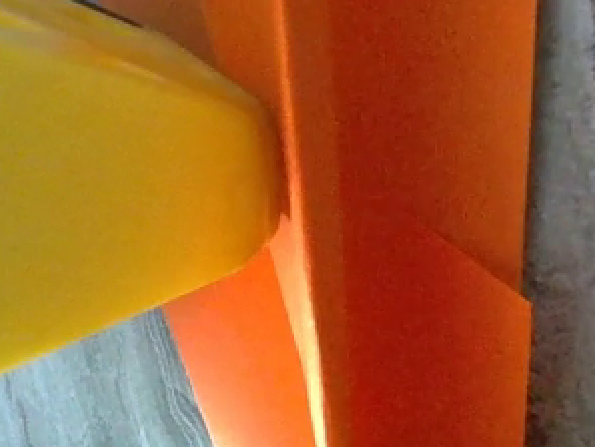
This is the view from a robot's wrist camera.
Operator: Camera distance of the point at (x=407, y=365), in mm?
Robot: The camera is 83 mm from the point at (x=407, y=365).
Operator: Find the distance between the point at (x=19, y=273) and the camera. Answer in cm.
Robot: Roughly 6.7 cm from the viewpoint.
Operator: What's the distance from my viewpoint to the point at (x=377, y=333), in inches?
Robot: Maybe 3.4 in.
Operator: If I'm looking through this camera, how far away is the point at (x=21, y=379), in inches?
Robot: I'd say 9.0 in.
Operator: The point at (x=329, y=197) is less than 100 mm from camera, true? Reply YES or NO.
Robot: YES.
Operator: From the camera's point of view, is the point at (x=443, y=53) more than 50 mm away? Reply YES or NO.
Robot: YES.
